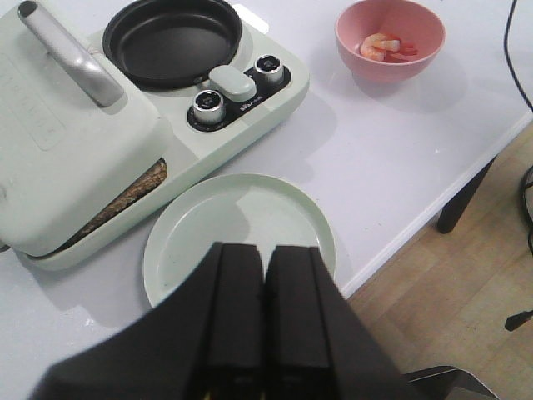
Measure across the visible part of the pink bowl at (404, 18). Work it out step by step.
Physical size ≈ 12.9 cm
Opposite edges: (336, 41), (443, 41)
Size in the image = 443 − 336 = 107 px
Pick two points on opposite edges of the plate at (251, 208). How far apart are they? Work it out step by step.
Physical size ≈ 17.9 cm
Opposite edges: (144, 248), (324, 217)
Size in the image = √((324 − 144)² + (248 − 217)²) = 183 px
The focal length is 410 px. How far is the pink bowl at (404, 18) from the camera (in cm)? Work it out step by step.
Distance = focal length × physical size ÷ size in the image = 410 × 12.9 ÷ 107 = 49.4 cm
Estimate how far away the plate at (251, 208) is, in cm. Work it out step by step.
Distance = focal length × physical size ÷ size in the image = 410 × 17.9 ÷ 183 = 40.1 cm
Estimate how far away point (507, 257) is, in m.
1.24
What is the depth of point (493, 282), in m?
1.20
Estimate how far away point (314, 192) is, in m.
0.45
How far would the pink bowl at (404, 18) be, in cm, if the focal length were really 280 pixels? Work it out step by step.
Distance = focal length × physical size ÷ size in the image = 280 × 12.9 ÷ 107 = 33.8 cm
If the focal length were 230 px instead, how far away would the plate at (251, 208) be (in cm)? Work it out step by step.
Distance = focal length × physical size ÷ size in the image = 230 × 17.9 ÷ 183 = 22.5 cm
